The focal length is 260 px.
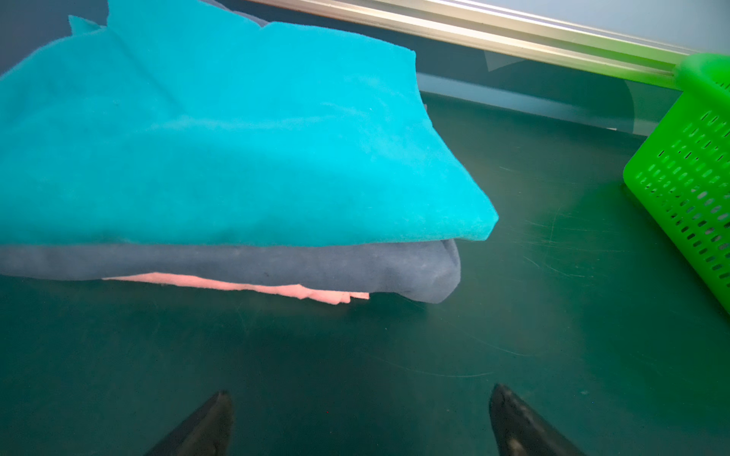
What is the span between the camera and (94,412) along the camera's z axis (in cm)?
12.1

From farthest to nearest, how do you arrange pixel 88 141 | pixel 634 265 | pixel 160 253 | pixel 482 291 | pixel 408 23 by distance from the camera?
1. pixel 408 23
2. pixel 634 265
3. pixel 482 291
4. pixel 160 253
5. pixel 88 141

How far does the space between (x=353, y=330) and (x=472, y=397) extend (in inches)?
2.98

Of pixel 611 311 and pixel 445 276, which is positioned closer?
pixel 445 276

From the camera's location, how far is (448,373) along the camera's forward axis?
0.489 feet

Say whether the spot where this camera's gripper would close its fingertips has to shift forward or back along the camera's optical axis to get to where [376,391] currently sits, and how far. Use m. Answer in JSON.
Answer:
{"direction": "forward", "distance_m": 0.046}

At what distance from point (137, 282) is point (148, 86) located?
0.345 feet

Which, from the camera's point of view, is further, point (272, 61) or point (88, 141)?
point (272, 61)

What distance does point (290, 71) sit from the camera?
158 mm

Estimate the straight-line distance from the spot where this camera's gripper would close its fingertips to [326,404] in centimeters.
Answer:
5.5

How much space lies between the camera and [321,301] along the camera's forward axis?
16.3 cm

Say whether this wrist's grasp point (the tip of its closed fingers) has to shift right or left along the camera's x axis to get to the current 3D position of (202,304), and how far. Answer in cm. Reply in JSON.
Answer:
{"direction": "left", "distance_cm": 9.5}

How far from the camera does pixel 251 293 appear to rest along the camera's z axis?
160mm

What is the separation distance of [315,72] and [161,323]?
16.8 cm

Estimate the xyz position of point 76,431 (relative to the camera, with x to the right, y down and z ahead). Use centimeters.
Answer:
(-13.2, 8.5, 11.7)

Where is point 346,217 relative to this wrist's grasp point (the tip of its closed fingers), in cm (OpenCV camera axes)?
(-0.6, -5.8, 2.1)

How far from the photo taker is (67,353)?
0.13m

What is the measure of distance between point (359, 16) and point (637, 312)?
357 mm

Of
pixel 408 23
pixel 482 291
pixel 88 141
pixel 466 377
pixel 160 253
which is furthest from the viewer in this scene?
pixel 408 23

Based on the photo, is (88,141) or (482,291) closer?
(88,141)

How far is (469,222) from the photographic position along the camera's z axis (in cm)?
12.1

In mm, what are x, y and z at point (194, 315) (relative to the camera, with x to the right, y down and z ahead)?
(-98, 45, 149)

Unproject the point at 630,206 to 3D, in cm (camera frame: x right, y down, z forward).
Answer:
(26.9, -2.5, 25.5)

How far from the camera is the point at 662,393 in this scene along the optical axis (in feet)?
0.52

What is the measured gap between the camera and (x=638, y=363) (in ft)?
0.55

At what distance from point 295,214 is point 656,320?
26.6 centimetres

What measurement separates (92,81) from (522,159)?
1.108 ft
